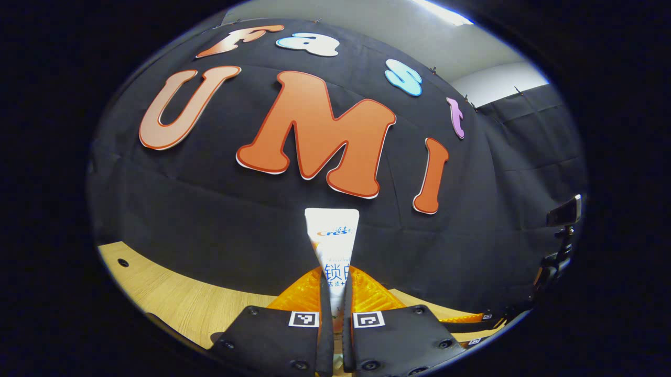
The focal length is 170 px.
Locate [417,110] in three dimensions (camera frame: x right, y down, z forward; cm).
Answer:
(32.6, -37.0, 53.7)

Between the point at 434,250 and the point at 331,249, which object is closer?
the point at 331,249

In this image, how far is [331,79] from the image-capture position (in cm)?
40.3

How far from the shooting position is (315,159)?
1.336 feet

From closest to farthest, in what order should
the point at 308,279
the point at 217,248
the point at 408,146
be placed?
the point at 308,279, the point at 217,248, the point at 408,146

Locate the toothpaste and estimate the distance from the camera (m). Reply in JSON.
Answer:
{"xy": [332, 246], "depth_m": 0.114}

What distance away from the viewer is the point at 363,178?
466 mm

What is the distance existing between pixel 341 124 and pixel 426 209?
18.69 inches

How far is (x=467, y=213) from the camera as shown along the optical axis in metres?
0.675

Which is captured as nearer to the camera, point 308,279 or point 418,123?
point 308,279

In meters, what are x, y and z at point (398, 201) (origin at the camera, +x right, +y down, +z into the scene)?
(0.210, 0.035, 0.526)

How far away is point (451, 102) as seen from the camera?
0.638 m

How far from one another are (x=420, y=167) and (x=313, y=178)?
15.86 inches

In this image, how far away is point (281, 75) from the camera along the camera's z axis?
13.46 inches

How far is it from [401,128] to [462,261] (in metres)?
0.795

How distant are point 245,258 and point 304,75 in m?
0.596

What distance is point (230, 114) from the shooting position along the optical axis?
0.309 metres

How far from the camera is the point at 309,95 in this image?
38.0 cm
